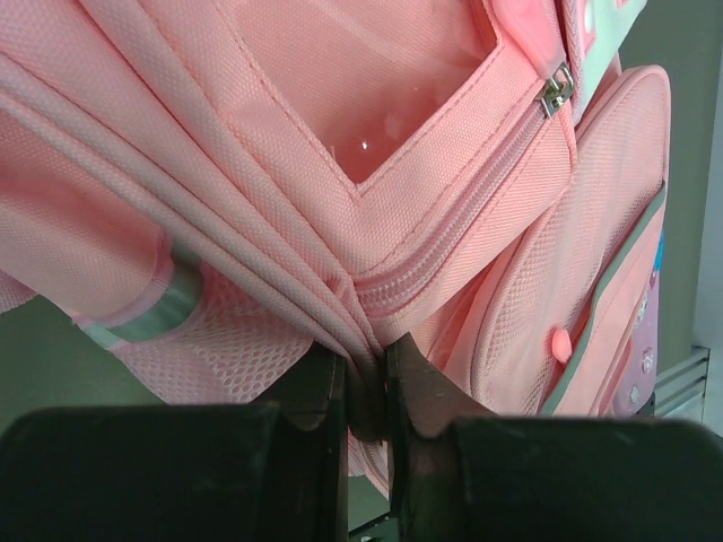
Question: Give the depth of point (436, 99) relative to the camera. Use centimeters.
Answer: Approximately 16 cm.

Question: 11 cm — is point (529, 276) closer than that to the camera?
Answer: No.

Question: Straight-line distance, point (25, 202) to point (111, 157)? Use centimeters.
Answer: Approximately 3 cm.

